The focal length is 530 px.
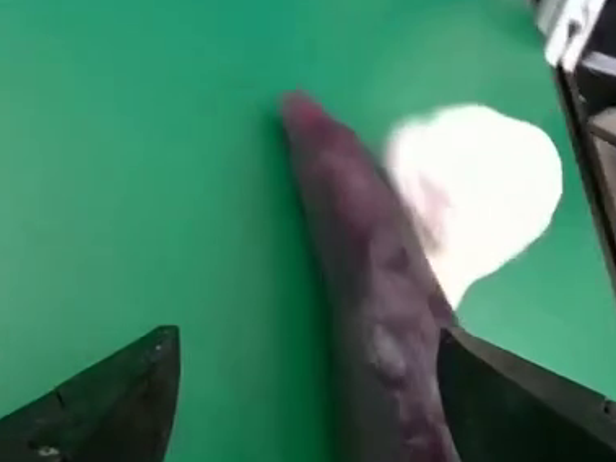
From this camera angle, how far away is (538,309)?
22.6 cm

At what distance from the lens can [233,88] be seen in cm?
19.4

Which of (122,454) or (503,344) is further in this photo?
(503,344)

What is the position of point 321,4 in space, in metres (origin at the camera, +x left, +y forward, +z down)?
(-0.005, 0.234, -0.098)

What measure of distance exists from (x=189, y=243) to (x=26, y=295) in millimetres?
50

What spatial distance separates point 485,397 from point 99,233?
4.56 inches

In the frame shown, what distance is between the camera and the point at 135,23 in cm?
18.4

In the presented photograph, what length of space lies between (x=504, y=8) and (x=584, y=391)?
27.3 centimetres

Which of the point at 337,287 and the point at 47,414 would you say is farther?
the point at 337,287

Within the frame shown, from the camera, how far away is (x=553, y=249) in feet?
0.802

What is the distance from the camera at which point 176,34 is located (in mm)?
191

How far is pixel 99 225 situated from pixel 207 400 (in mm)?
61

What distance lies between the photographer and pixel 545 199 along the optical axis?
17.0 centimetres

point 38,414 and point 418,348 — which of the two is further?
point 418,348

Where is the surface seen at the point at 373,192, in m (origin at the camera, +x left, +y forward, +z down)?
(-0.018, 0.159, -0.011)

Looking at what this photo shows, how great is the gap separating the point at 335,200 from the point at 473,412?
0.084 meters

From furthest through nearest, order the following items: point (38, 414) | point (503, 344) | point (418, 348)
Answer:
point (503, 344), point (418, 348), point (38, 414)

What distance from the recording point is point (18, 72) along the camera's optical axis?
0.157 metres

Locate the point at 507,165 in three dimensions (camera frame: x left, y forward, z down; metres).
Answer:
(-0.060, 0.167, -0.020)

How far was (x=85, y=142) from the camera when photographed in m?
0.160

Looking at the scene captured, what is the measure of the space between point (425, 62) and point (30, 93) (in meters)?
0.171

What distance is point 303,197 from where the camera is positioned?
0.564 feet

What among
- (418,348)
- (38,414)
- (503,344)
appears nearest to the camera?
(38,414)
